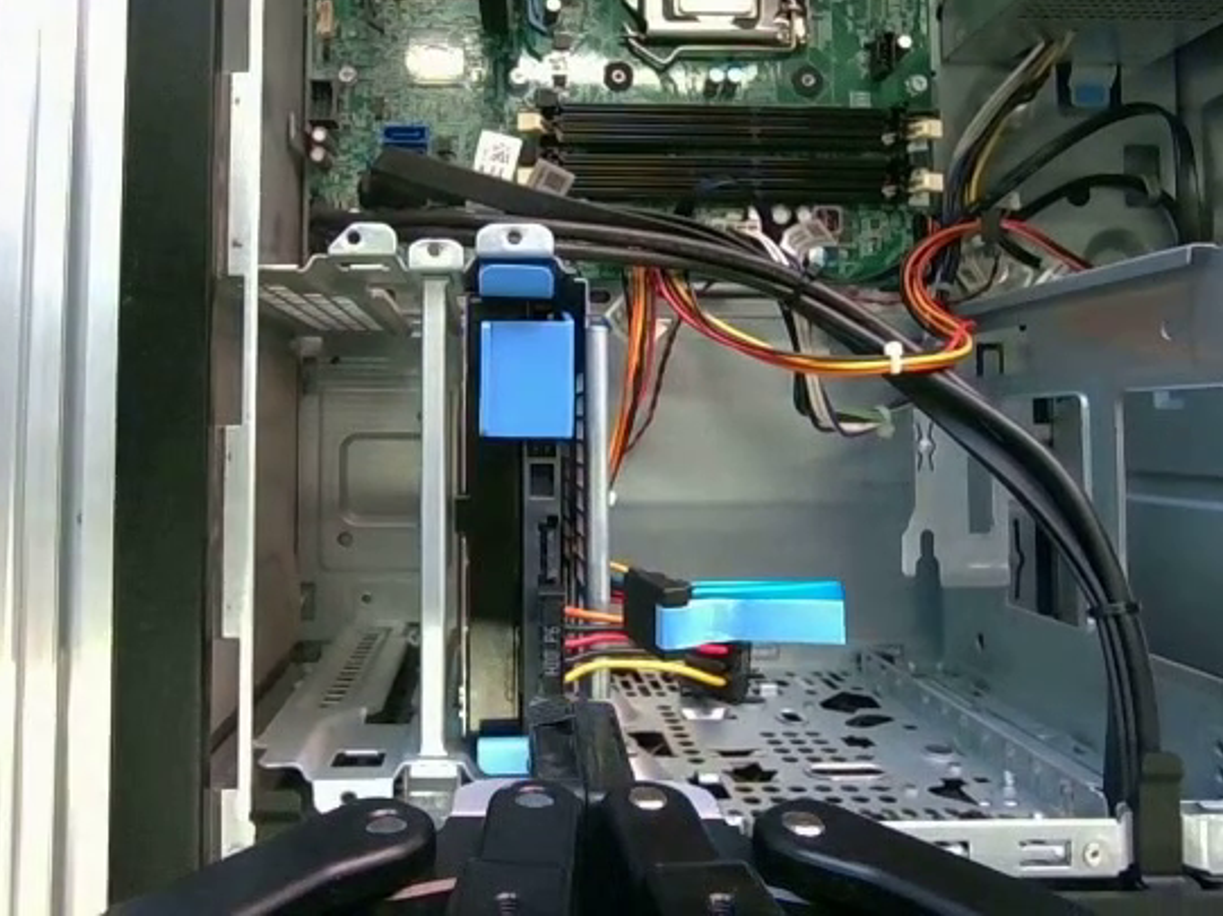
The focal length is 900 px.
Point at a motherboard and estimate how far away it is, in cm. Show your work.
Location: (622, 16)
Opposite edges: (308, 55), (932, 55)
Apparent size = 932 - 308 = 624 px
Physical size: about 24.7 cm
Depth = focal length * physical size / apparent size = 900 * 24.7 / 624 = 35.6 cm
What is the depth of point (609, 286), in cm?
33.5
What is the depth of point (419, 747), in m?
0.201
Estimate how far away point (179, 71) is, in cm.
18.6
